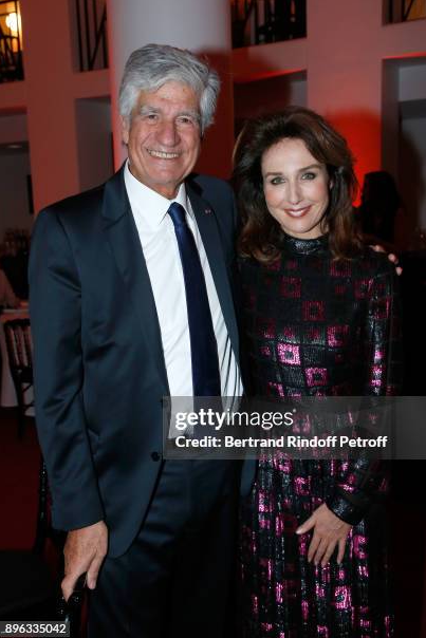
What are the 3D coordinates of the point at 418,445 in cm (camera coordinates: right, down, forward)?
(125, 77, 399)

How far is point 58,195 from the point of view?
774 cm

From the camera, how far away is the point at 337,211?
5.94ft

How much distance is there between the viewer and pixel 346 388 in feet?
5.74

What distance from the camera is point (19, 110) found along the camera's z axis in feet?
27.5

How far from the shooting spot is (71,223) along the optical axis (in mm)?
1565

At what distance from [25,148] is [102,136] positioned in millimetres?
3607

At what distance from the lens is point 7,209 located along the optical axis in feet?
40.8

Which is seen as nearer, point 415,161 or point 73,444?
point 73,444

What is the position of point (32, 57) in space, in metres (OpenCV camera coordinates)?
(-2.11, -3.06, 7.64)

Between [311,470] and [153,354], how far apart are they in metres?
0.54

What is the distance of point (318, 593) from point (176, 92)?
4.49 ft

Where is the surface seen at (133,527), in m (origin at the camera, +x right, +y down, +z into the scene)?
(-0.20, 0.54, 1.68)

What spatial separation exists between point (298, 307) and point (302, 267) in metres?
0.11

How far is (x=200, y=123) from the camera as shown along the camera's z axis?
1.74 meters

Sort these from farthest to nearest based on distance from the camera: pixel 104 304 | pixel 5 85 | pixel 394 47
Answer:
1. pixel 5 85
2. pixel 394 47
3. pixel 104 304

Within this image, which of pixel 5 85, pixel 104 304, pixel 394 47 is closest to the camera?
pixel 104 304

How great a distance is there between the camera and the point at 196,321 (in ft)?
5.53

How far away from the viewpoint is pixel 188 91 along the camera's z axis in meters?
1.67

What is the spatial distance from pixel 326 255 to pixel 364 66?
15.6ft

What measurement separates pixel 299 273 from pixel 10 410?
5100 mm

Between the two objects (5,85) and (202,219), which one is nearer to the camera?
(202,219)

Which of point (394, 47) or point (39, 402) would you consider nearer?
point (39, 402)
